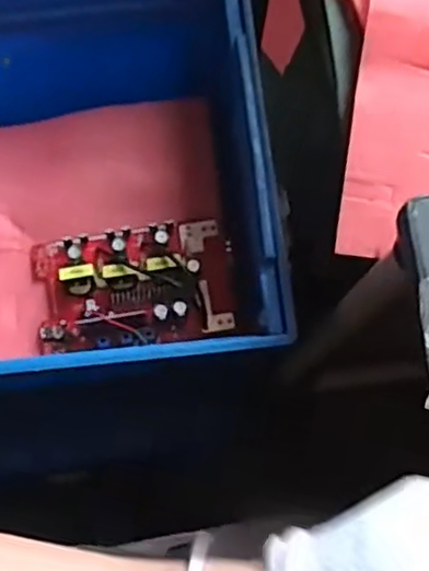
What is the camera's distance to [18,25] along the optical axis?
0.700 meters

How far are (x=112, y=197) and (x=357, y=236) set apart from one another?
324mm

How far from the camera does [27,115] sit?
813 millimetres

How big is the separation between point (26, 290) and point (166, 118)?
9.58 inches

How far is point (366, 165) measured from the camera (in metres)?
0.530

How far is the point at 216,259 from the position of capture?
751 millimetres

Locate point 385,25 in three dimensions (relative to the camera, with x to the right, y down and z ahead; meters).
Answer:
(0.122, -0.187, 0.541)

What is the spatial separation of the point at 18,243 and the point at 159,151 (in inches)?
7.15

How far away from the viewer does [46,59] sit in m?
0.751

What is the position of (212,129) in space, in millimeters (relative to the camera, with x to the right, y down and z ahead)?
(-4, -170, 798)

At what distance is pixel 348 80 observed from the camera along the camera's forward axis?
0.549 m

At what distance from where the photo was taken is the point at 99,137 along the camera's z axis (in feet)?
2.534

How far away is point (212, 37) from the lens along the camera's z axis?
0.734 m

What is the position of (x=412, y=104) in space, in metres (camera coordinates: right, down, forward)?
(0.139, -0.128, 0.534)

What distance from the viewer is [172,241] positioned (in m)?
0.746

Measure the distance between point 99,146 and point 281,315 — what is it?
30.4 cm

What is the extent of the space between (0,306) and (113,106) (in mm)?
255
